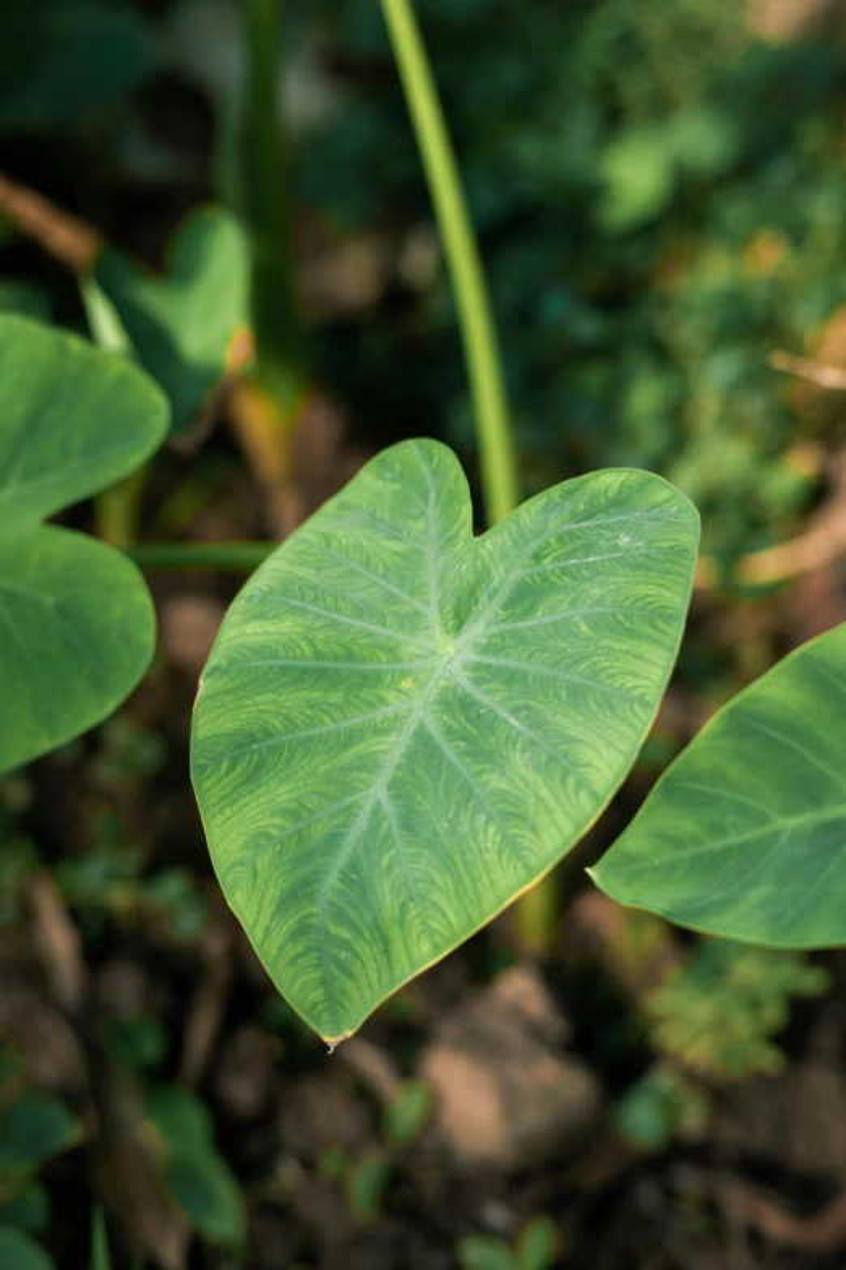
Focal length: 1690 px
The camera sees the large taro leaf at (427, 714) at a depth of 53.1 cm.
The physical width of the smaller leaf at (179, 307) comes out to 10.1 cm.
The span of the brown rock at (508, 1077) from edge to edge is 7.6 cm.
